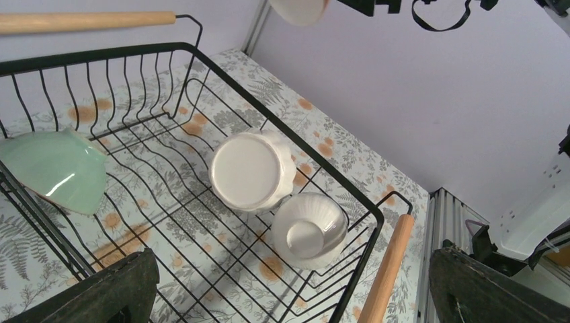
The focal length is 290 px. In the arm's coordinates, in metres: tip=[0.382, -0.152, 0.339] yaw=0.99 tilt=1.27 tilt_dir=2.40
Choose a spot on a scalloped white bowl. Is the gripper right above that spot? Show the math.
Scalloped white bowl: pixel (310, 229)
Spot straight below the gripper: below the picture
Gap right in the picture: about 0.137 m
Gap up in the picture: about 0.175 m
Picture right, in the arm's axes = (cos(yaw), sin(yaw)) = (cos(0.99), sin(0.99)) = (0.549, 0.836)
Picture up, in the arm's axes = (-sin(yaw), cos(yaw)) = (-0.836, 0.549)
Move = gap right * picture right + gap up * picture up = 0.137 * (0.549, 0.836) + 0.175 * (-0.836, 0.549) = (-0.071, 0.211) m
Target = tip + move = (0.382, -0.152) + (-0.071, 0.211) = (0.311, 0.059) m
Length of the move = sqrt((-0.071)^2 + 0.211^2) = 0.223 m
Lined up (within 0.02 m)? 0.223 >= 0.02, so no
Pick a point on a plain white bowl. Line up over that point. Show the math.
Plain white bowl: pixel (250, 169)
Spot straight below the gripper: below the picture
Gap right in the picture: about 0.045 m
Gap up in the picture: about 0.259 m
Picture right, in the arm's axes = (cos(yaw), sin(yaw)) = (cos(0.99), sin(0.99)) = (0.549, 0.836)
Picture up, in the arm's axes = (-sin(yaw), cos(yaw)) = (-0.836, 0.549)
Move = gap right * picture right + gap up * picture up = 0.045 * (0.549, 0.836) + 0.259 * (-0.836, 0.549) = (-0.192, 0.180) m
Target = tip + move = (0.382, -0.152) + (-0.192, 0.180) = (0.190, 0.028) m
Length of the move = sqrt((-0.192)^2 + 0.180^2) = 0.263 m
Lined up to begin with (within 0.02 m)? 0.263 >= 0.02, so no
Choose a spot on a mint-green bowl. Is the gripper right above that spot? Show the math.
Mint-green bowl: pixel (58, 168)
Spot straight below the gripper: below the picture
Gap right in the picture: about -0.166 m
Gap up in the picture: about 0.167 m
Picture right, in the arm's axes = (cos(yaw), sin(yaw)) = (cos(0.99), sin(0.99)) = (0.549, 0.836)
Picture up, in the arm's axes = (-sin(yaw), cos(yaw)) = (-0.836, 0.549)
Move = gap right * picture right + gap up * picture up = -0.166 * (0.549, 0.836) + 0.167 * (-0.836, 0.549) = (-0.231, -0.047) m
Target = tip + move = (0.382, -0.152) + (-0.231, -0.047) = (0.151, -0.199) m
Length of the move = sqrt((-0.231)^2 + (-0.047)^2) = 0.236 m
Lined up (within 0.02 m)? 0.236 >= 0.02, so no
